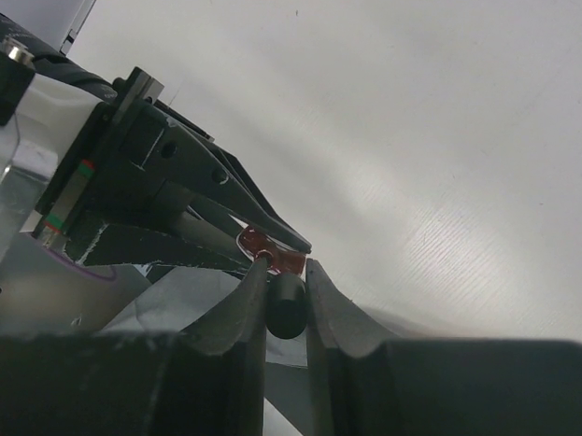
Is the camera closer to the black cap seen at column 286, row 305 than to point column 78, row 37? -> yes
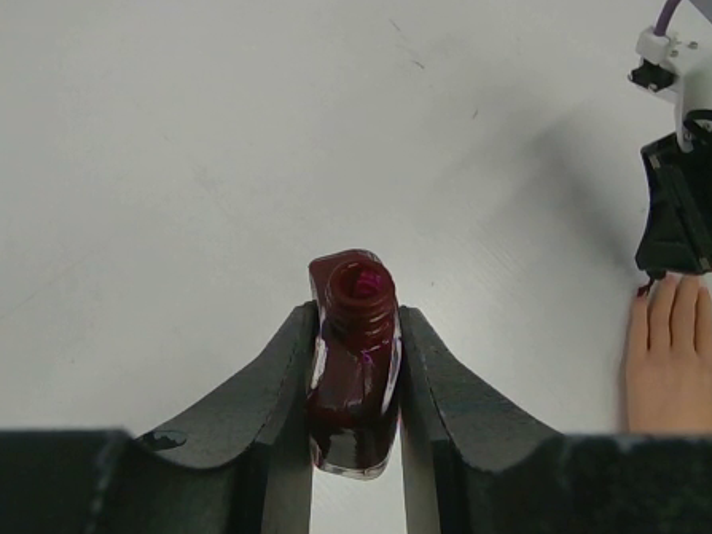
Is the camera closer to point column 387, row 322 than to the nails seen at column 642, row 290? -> yes
